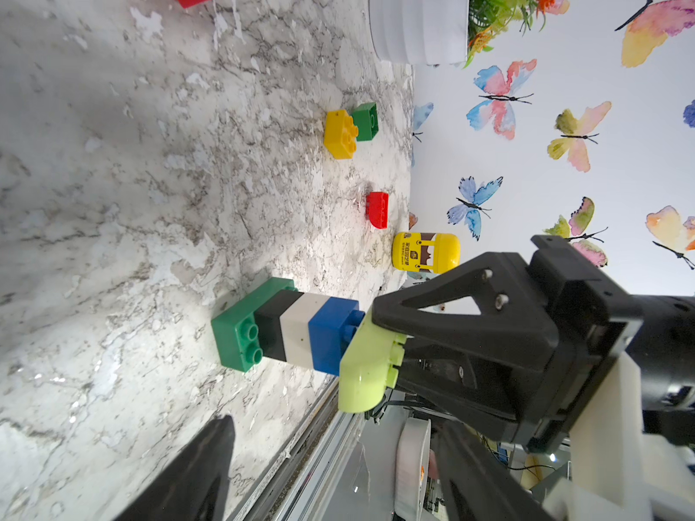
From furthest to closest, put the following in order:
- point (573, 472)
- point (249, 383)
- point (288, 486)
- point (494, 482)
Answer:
point (288, 486) → point (249, 383) → point (573, 472) → point (494, 482)

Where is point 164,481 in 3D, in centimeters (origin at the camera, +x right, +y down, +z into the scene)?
(-4.2, 4.8, 6.4)

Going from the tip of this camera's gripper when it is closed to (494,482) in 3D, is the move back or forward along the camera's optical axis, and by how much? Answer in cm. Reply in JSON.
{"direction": "back", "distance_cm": 3.1}

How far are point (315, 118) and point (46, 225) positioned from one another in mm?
215

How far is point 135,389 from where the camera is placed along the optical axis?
13.0 cm

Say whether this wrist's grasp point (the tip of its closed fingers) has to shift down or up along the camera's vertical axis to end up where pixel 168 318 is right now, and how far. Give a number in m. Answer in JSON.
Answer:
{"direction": "up", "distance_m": 0.024}

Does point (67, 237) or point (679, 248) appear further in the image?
point (679, 248)

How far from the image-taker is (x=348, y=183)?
34.9cm

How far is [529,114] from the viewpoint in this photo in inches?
25.38

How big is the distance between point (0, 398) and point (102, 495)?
0.203ft

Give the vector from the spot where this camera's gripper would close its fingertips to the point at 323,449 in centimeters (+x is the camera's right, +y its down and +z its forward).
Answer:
(-2.4, 15.5, 24.3)

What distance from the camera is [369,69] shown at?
38.7 centimetres

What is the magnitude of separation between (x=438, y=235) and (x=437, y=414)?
0.576 m

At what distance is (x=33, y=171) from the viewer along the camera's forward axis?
0.093m

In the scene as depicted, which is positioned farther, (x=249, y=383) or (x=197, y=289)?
(x=249, y=383)

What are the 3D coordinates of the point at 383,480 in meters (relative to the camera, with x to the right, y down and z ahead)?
(0.080, 0.466, 0.657)

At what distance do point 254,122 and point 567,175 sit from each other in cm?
69.5

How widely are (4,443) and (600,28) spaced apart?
890 millimetres

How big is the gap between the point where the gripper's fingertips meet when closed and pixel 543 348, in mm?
90

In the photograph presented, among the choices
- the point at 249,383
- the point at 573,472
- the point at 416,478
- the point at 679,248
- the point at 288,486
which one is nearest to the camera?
the point at 573,472

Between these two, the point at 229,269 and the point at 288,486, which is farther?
the point at 288,486

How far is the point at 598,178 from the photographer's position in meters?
0.626

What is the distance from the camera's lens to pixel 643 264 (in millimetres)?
629

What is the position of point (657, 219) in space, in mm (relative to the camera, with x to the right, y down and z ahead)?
(605, -76, 607)

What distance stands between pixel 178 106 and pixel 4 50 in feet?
0.196

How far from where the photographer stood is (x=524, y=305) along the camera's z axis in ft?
0.448

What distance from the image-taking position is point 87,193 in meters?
0.107
